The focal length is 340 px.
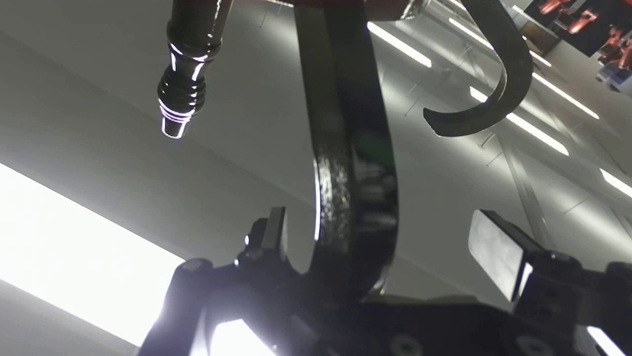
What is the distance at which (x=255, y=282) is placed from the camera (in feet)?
0.347

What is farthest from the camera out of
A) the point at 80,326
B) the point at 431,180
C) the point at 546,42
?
the point at 546,42

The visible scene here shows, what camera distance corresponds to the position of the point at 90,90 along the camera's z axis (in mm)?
1076

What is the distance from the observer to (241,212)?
1.028 metres

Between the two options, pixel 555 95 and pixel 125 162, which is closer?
pixel 125 162

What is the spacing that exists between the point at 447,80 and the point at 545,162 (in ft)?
4.590

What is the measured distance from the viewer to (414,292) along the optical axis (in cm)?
114.8

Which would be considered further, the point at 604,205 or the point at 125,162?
the point at 604,205

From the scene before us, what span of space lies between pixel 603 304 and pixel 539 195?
387.8cm

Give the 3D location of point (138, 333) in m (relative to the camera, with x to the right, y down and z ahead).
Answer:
(-0.358, 0.324, 0.704)

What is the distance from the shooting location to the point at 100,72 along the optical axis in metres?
1.689

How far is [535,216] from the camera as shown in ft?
9.680

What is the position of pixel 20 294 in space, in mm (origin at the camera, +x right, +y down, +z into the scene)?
(-565, 229, 660)

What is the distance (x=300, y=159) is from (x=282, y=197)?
0.982 meters

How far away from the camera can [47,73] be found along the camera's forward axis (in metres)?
1.045

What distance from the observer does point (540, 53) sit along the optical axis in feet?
20.397

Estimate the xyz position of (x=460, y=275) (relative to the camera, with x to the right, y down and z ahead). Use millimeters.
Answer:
(915, 601, 2072)

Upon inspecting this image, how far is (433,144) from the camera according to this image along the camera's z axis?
309.9 cm

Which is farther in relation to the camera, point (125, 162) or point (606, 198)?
point (606, 198)

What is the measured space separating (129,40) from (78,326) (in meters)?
1.800

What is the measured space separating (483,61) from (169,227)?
19.401 feet

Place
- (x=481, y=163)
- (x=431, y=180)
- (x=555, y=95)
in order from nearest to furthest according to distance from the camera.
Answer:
(x=431, y=180)
(x=481, y=163)
(x=555, y=95)

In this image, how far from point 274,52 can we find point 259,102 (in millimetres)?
815
